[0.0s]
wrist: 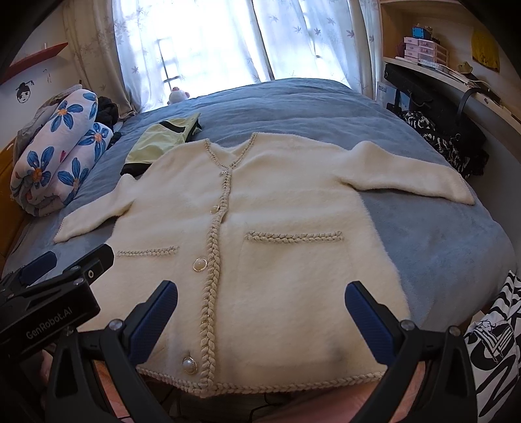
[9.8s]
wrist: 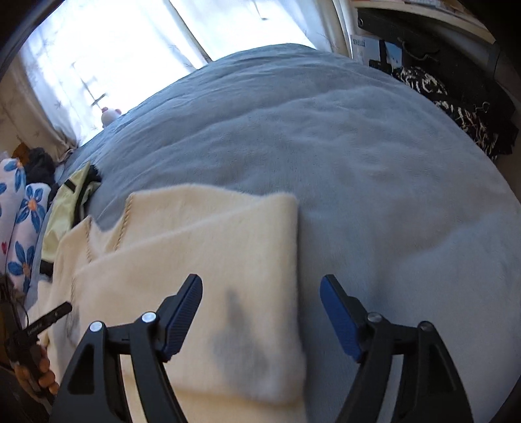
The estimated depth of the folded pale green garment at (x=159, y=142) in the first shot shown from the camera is 0.615 m.
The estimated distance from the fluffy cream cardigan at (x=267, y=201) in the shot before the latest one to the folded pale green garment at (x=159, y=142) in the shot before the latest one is 0.519 m.
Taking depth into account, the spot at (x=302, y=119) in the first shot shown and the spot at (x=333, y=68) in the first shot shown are 0.944 m apart.
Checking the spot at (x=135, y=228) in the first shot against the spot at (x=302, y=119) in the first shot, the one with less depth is the spot at (x=135, y=228) in the first shot.
